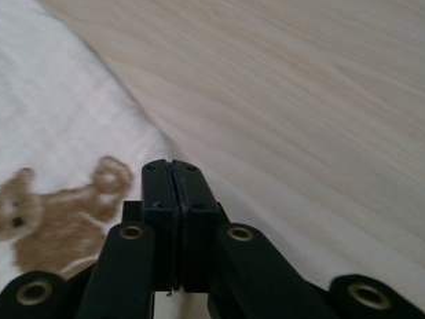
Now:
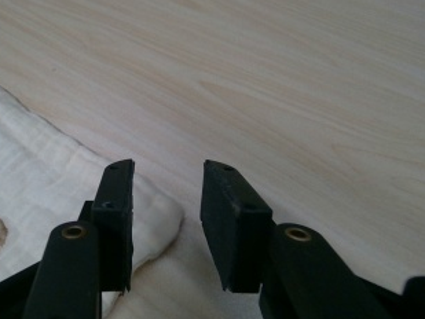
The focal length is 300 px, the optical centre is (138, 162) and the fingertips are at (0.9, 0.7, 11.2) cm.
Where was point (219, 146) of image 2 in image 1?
[360, 134]
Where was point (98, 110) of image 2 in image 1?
[226, 83]
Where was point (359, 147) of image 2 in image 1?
out of view
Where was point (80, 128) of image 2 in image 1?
[208, 98]
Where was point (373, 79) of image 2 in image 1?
out of view
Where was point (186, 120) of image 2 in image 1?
[322, 104]
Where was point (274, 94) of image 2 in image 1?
[424, 86]
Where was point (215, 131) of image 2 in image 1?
[355, 118]
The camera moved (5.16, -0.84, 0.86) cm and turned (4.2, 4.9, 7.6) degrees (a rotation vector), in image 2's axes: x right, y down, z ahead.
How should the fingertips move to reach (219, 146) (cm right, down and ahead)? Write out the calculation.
In image 1: (360, 134)
Lens distortion: small
With the camera's turn undone = (360, 134) rotated by (-4.2, -4.9, -7.6) degrees = (317, 131)
Parallax in x = 317 - 219 = 98 px
Pixels from centre = 317 - 138 = 179 px
Depth = (focal length * move right - pixels from centre * move ahead) / parallax = (300 * 5.16 - 179 * 0.86) / 98 = (1548 - 153.94) / 98 = 1394.06 / 98 = 14.2 cm
Right of the camera = (x - centre x) * depth / focal length = (219 - 138) * 14.2 / 300 = 3.8 cm
Down from the camera = (y - centre y) * depth / focal length = (146 - 162) * 14.2 / 300 = -0.8 cm
From the fingertips = (right, down, depth) - fingertips = (3.8, -0.8, 14.2) - (0.9, 0.7, 11.2) = (2.9, -1.5, 3.0) cm
Between the fingers? no
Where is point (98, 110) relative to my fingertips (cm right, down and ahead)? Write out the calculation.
In image 1: (226, 83)
Lens distortion: small
With the camera's turn undone = (226, 83) rotated by (-4.2, -4.9, -7.6) degrees = (188, 99)
Parallax in x = 188 - 98 = 90 px
Pixels from centre = 188 - 138 = 50 px
Depth = (focal length * move right - pixels from centre * move ahead) / parallax = (300 * 5.16 - 50 * 0.86) / 90 = (1548 - 43) / 90 = 1505 / 90 = 16.7 cm
Right of the camera = (x - centre x) * depth / focal length = (98 - 138) * 16.7 / 300 = -2.2 cm
Down from the camera = (y - centre y) * depth / focal length = (110 - 162) * 16.7 / 300 = -2.9 cm
From the fingertips = (right, down, depth) - fingertips = (-2.2, -2.9, 16.7) - (0.9, 0.7, 11.2) = (-3.1, -3.6, 5.5) cm
Between the fingers? no
